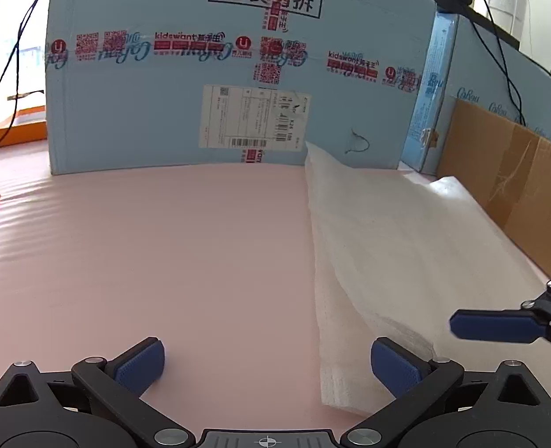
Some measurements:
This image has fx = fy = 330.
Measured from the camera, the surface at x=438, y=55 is 42.6 centimeters away.
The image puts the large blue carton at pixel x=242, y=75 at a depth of 34.3 centimeters.
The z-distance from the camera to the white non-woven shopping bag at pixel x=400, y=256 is 26.5 centimeters.
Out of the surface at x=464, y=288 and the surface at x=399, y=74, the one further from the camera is the surface at x=399, y=74.
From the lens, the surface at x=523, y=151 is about 31.8 centimeters away.
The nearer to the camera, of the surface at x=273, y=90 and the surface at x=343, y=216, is the surface at x=343, y=216.
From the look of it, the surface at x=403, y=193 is 40.1 centimeters from the camera.
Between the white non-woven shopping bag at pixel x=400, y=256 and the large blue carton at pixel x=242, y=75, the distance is 25.2 centimeters.
